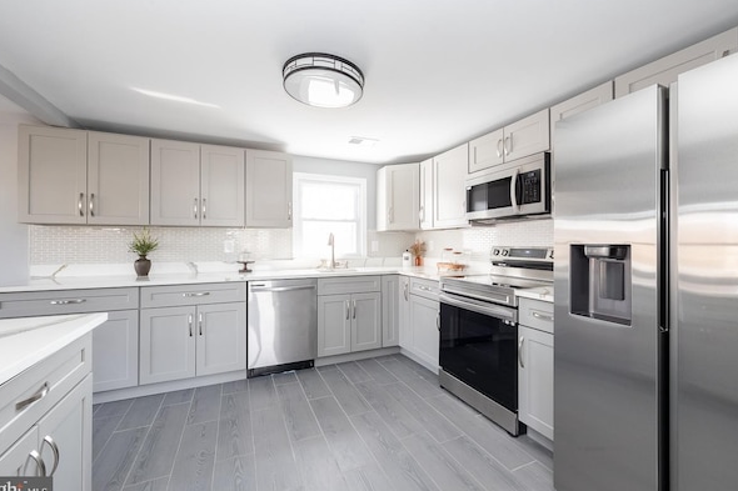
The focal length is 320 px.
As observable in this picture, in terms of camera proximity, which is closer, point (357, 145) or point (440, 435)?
point (440, 435)

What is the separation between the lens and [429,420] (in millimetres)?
2273

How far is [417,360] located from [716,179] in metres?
2.72

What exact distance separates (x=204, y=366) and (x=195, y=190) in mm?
1617

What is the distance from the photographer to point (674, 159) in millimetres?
1189

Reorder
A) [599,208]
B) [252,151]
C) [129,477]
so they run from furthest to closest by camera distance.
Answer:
[252,151]
[129,477]
[599,208]

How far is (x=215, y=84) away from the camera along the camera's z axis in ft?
6.85

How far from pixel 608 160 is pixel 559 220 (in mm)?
326

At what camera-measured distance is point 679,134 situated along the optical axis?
117 centimetres

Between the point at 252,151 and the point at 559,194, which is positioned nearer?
the point at 559,194

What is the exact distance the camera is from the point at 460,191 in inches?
121

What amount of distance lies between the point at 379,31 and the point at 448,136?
1738mm

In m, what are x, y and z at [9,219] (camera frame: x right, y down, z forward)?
(-3.04, -0.22, 2.66)

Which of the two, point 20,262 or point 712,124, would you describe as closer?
point 712,124

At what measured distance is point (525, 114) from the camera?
254 centimetres

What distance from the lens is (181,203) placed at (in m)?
2.99

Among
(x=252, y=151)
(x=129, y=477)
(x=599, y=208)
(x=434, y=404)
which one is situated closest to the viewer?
(x=599, y=208)

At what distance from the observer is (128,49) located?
67.2 inches

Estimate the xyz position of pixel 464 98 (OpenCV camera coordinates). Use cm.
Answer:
(69, -107, 229)

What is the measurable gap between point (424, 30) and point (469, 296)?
1795 mm

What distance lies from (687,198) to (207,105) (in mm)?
2849

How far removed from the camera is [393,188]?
12.6 ft

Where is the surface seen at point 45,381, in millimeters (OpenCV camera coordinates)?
(-964, 405, 953)
